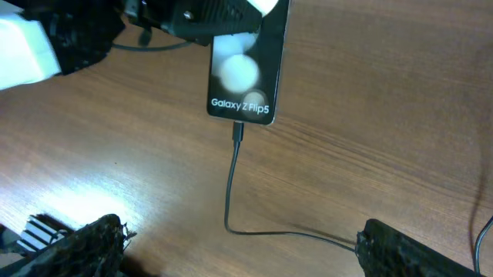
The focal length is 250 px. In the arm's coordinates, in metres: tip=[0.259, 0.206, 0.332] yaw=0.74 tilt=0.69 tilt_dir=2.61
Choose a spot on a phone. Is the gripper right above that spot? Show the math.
Phone: pixel (247, 53)
Spot straight below the gripper: (292, 202)
Offset right in the picture ≈ -0.022 m
Offset up in the picture ≈ 0.135 m
Picture right, in the arm's axes = (cos(yaw), sin(yaw)) = (cos(0.74), sin(0.74)) = (0.738, 0.674)
Picture up, in the arm's axes = (-sin(yaw), cos(yaw)) = (-0.674, 0.738)
Move = offset right × picture right + offset up × picture up = -0.022 × (0.738, 0.674) + 0.135 × (-0.674, 0.738) = (-0.107, 0.085) m
Goal = tip + move = (0.259, 0.206) + (-0.107, 0.085) = (0.152, 0.291) m
Distance to move = √((-0.107)² + 0.085²) = 0.137 m
Lined up (within 0.02 m)? 0.137 ≥ 0.02, so no
